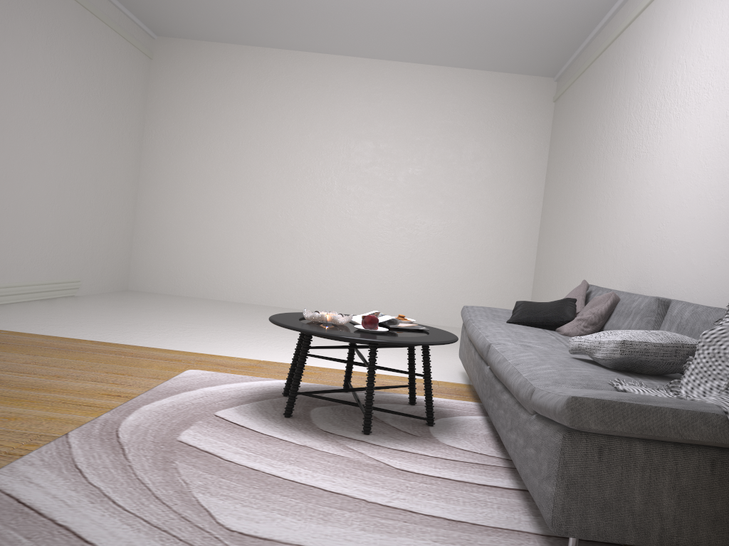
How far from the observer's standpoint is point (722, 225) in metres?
3.29

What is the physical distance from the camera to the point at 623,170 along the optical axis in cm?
493

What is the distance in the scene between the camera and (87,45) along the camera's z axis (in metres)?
6.41

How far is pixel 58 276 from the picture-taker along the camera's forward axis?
636cm

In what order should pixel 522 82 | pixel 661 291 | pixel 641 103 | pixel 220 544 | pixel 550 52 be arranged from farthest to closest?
pixel 522 82
pixel 550 52
pixel 641 103
pixel 661 291
pixel 220 544

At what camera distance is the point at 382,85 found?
7852 millimetres

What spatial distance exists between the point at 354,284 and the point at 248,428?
5292 mm

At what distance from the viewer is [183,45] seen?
790 centimetres

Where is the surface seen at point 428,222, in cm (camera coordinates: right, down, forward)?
(48, -65, 789)

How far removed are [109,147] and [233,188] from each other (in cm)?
150

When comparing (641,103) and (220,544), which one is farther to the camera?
(641,103)

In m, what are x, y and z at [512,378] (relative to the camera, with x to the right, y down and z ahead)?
(0.47, 0.40, 2.39)

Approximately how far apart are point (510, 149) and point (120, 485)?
22.0ft

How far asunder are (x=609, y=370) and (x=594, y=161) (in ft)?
12.3

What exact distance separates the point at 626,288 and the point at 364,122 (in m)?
4.35

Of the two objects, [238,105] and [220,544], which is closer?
[220,544]

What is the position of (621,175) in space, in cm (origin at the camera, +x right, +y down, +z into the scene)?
(183, -78, 499)

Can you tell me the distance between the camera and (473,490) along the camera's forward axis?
88.2 inches

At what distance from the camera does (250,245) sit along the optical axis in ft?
26.1

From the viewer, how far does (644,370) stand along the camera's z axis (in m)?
2.51

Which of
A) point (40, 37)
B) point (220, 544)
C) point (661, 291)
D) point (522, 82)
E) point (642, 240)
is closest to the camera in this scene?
point (220, 544)

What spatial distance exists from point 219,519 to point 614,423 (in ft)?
3.67
